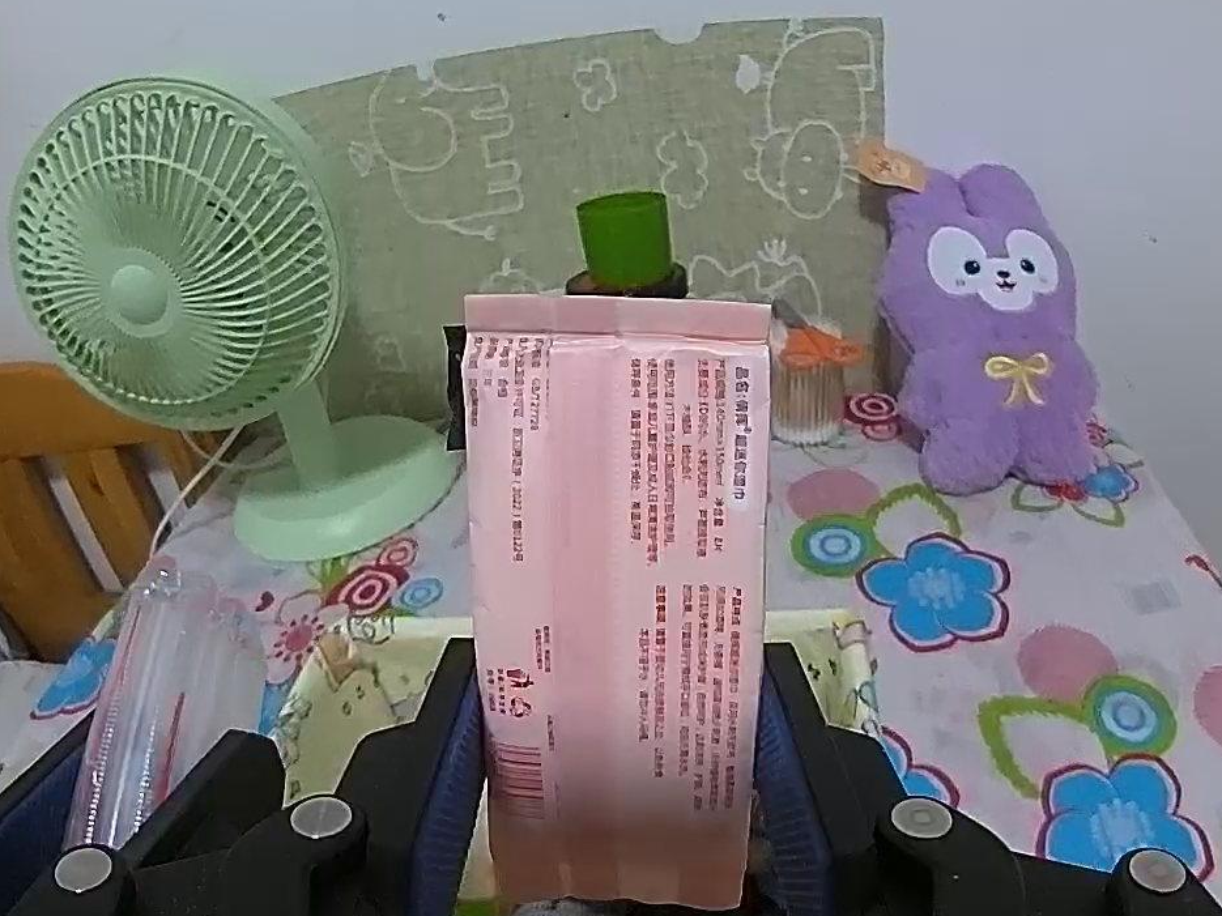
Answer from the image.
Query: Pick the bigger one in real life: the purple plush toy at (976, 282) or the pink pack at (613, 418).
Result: the purple plush toy
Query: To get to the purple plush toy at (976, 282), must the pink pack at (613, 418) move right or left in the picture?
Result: right
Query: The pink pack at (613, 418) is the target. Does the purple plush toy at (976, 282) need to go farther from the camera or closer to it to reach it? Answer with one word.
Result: closer
